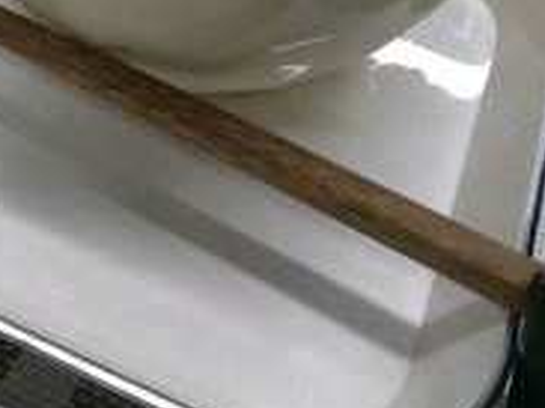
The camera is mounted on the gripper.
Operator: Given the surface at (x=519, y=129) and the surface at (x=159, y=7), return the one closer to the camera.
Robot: surface at (x=159, y=7)
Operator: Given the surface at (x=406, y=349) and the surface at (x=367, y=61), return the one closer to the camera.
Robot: surface at (x=406, y=349)
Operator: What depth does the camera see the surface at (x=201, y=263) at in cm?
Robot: 11.8
